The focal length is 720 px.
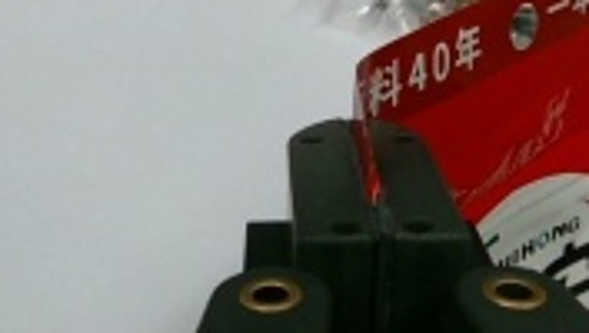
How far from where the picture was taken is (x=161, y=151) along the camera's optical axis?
339 millimetres

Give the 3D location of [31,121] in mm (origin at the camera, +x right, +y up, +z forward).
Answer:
(-126, 21, 351)

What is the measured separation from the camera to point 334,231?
0.288 feet

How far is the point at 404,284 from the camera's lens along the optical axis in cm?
8.5

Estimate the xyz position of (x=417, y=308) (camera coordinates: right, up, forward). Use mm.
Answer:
(15, -17, 86)

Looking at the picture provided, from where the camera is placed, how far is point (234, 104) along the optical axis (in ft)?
1.167

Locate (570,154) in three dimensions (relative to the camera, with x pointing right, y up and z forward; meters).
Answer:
(0.058, 0.002, 0.150)

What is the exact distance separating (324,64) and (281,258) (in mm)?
282

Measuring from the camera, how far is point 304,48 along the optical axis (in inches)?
14.83

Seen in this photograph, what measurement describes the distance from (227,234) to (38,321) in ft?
0.279

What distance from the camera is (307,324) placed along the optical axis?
0.072 m

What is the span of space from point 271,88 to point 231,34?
0.042m

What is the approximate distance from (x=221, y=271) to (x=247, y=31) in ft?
0.462

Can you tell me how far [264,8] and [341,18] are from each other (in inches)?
1.64

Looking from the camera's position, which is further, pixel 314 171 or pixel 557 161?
pixel 557 161

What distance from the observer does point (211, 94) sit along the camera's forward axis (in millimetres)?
360

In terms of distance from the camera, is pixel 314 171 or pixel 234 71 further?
pixel 234 71

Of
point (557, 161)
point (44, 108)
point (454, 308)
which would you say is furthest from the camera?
point (44, 108)

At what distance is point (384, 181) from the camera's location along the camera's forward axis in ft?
0.320

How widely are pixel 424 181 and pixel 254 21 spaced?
0.304 m

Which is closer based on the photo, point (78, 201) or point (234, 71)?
point (78, 201)

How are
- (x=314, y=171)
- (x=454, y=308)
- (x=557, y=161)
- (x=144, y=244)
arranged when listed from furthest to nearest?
(x=144, y=244) → (x=557, y=161) → (x=314, y=171) → (x=454, y=308)

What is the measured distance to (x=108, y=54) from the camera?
14.78 inches
